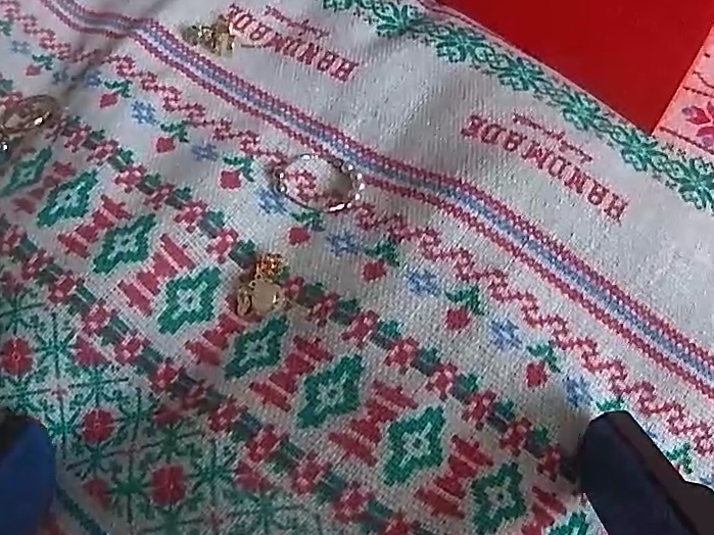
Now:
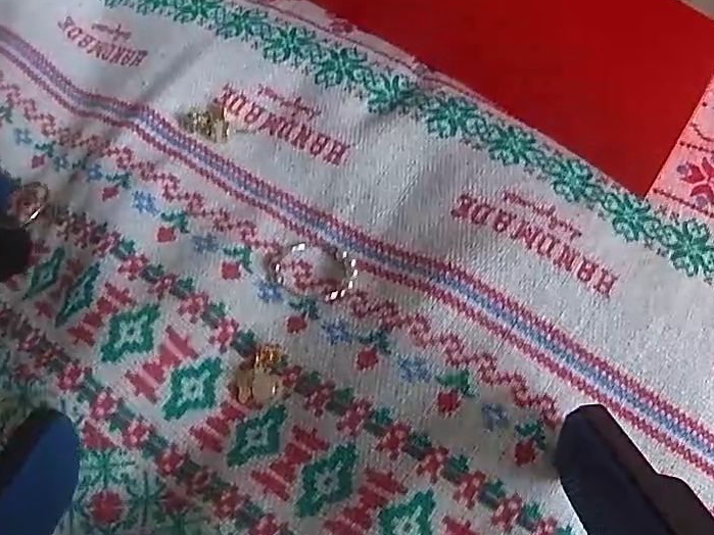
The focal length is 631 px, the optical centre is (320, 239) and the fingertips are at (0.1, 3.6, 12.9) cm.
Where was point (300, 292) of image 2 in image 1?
[303, 203]
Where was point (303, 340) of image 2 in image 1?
[306, 252]
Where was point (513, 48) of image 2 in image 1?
out of view
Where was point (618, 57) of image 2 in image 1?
out of view
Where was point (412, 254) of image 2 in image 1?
[420, 170]
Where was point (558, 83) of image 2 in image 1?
[564, 21]
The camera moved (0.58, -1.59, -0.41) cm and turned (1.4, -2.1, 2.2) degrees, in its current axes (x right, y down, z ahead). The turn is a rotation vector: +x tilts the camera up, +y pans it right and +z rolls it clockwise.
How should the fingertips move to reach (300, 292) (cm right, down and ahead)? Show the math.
Same point in image 1: (303, 203)
Lens distortion: small
Corrected for the turn = (303, 203) rotated by (-1.4, 2.1, -2.2) degrees = (325, 219)
Parallax in y = 219 - 292 = -73 px
Pixels from centre = 219 - 239 = -20 px
Depth = (focal length × move down - pixels from centre × move ahead) / parallax = (631 × (-1.59) - (-20) × (-0.41)) / (-73) = (-1003.29 - 8.2) / (-73) = -1011.49 / (-73) = 13.9 cm
Right of the camera = (x - centre x) × depth / focal length = (300 - 320) × 13.9 / 631 = -0.4 cm
Down from the camera = (y - centre y) × depth / focal length = (292 - 239) × 13.9 / 631 = 1.2 cm
Offset = (right, down, depth) - fingertips = (-0.4, 1.2, 13.9) - (0.1, 3.6, 12.9) = (-0.5, -2.4, 1.0) cm
Is that point where the fingertips would close? no
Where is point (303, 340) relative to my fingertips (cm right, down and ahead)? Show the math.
Same point in image 1: (306, 252)
Lens distortion: small
Corrected for the turn = (306, 252) rotated by (-1.4, 2.1, -2.2) degrees = (330, 268)
Parallax in y = 268 - 340 = -72 px
Pixels from centre = 268 - 239 = 29 px
Depth = (focal length × move down - pixels from centre × move ahead) / parallax = (631 × (-1.59) - 29 × (-0.41)) / (-72) = (-1003.29 - (-11.89)) / (-72) = -991.4 / (-72) = 13.8 cm
Right of the camera = (x - centre x) × depth / focal length = (303 - 320) × 13.8 / 631 = -0.4 cm
Down from the camera = (y - centre y) × depth / focal length = (340 - 239) × 13.8 / 631 = 2.2 cm
Offset = (right, down, depth) - fingertips = (-0.4, 2.2, 13.8) - (0.1, 3.6, 12.9) = (-0.5, -1.4, 0.9) cm
Is that point where the fingertips would close? maybe
